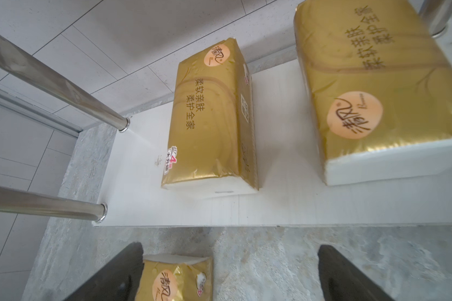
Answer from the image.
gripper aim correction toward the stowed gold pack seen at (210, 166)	0.017 m to the left, then 0.001 m up
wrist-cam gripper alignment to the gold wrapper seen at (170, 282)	0.066 m to the left, then 0.130 m down
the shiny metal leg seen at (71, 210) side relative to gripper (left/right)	left
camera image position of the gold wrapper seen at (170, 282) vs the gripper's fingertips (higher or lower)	lower
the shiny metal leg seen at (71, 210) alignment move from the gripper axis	0.236 m to the left, then 0.112 m down
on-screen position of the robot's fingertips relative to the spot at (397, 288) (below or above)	above
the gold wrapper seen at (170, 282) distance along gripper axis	0.057 m
